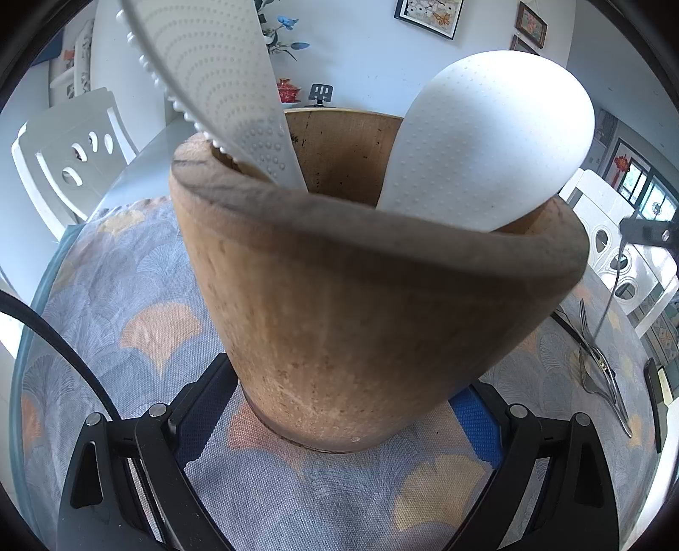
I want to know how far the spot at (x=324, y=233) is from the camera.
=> 2.7 cm
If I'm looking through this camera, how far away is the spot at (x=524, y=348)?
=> 16.5 cm
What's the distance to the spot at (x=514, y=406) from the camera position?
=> 6.7 cm
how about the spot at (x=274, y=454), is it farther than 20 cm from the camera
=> no
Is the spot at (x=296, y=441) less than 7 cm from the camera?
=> no
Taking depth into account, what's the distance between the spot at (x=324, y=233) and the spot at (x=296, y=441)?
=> 10.1 cm
